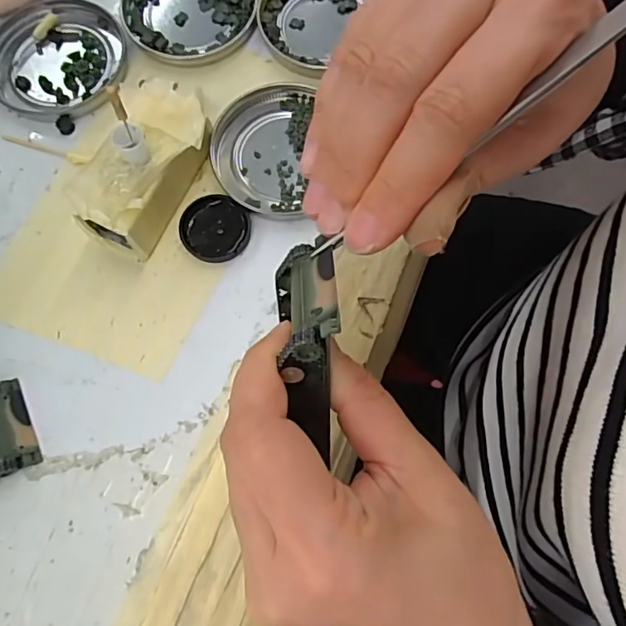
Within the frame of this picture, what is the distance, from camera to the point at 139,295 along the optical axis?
0.870 ft

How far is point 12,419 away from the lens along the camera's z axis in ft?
0.800

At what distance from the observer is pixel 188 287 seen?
266 millimetres

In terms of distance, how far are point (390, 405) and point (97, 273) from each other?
0.175 metres

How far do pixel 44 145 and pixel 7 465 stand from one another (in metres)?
0.171

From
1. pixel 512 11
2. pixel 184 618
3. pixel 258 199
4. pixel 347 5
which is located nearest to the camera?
pixel 512 11

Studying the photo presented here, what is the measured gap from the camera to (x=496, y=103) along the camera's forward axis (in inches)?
5.20

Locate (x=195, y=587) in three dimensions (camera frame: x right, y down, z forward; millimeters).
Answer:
(-50, 116, 223)

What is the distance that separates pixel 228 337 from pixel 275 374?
11.2 centimetres

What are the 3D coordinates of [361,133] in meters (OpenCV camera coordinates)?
(0.013, -0.050, 0.145)

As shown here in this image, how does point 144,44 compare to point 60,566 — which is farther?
point 144,44

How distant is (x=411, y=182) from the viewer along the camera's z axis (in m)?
0.141

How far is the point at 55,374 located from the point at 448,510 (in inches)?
7.65

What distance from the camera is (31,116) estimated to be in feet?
0.964

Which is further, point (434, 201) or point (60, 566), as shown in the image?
point (60, 566)

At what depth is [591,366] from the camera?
201 mm

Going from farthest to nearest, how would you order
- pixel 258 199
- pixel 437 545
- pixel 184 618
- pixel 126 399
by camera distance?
pixel 258 199 → pixel 126 399 → pixel 184 618 → pixel 437 545

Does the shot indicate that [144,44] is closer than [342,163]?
No

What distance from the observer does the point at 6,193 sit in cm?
28.4

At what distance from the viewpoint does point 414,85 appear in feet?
0.442

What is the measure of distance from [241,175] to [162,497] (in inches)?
6.61

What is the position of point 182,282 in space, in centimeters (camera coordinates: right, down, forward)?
(-6.7, -1.6, 26.8)

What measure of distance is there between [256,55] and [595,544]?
0.292 metres
